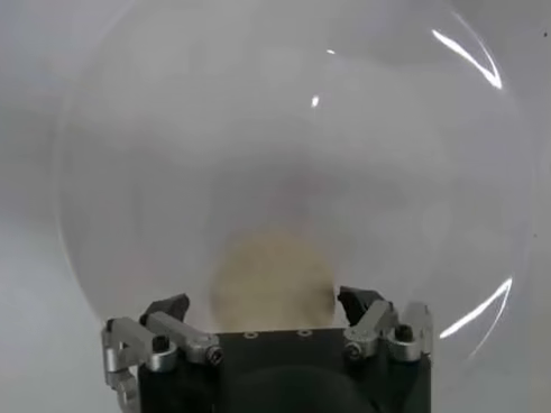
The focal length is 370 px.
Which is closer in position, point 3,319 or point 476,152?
point 3,319

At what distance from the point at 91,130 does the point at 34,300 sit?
112mm

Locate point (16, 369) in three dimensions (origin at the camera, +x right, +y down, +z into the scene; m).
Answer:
(-0.157, 0.099, 0.209)

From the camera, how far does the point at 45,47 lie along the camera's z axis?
0.777 ft

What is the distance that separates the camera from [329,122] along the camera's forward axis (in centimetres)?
26.6

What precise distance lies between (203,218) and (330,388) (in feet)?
0.469

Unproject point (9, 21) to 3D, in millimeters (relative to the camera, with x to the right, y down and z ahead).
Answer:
(-178, -124, 234)

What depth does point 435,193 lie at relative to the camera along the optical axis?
27.4 centimetres

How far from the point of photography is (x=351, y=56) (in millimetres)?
273

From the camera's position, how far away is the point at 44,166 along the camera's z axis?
0.226 meters

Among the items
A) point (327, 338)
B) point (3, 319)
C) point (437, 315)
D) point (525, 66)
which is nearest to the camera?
point (327, 338)

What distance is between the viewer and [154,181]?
0.233m

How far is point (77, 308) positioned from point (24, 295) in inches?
1.31

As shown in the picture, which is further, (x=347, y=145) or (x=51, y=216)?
(x=347, y=145)

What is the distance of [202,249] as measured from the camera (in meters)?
0.238

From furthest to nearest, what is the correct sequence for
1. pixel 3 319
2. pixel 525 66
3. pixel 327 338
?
pixel 525 66 → pixel 3 319 → pixel 327 338

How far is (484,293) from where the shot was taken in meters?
0.275

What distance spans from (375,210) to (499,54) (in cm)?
16.9

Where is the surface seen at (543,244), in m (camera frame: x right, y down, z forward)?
(0.201, 0.028, 0.292)

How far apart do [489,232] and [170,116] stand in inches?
9.51

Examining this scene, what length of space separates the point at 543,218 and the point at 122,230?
30.7 centimetres

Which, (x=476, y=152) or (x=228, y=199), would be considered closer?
(x=228, y=199)

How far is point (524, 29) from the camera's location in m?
0.315
